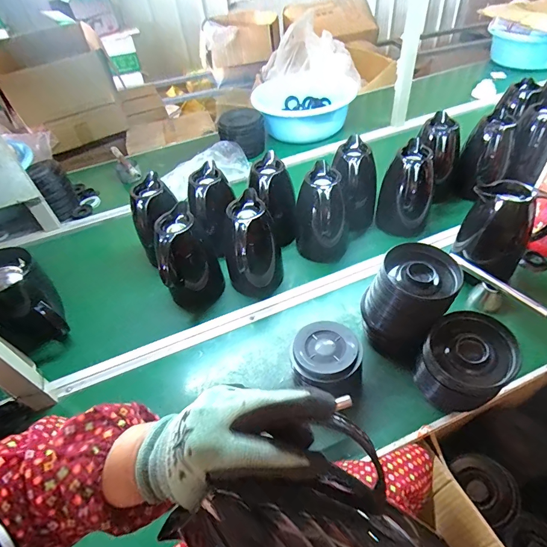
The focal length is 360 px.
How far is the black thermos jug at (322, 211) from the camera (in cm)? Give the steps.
Opposite edges: (322, 159), (322, 263)
Actual size ≈ 24.2 cm
Size in pixels = 263 - 159 = 104 px
Depth = focal length * actual size / size in pixels = 360 * 24.2 / 104 = 83.8 cm
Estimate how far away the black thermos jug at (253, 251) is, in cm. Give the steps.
Opposite edges: (244, 191), (268, 297)
Actual size ≈ 23.5 cm
Size in pixels = sqrt((268 - 244)^2 + (297 - 191)^2) = 109 px
Depth = focal length * actual size / size in pixels = 360 * 23.5 / 109 = 77.6 cm
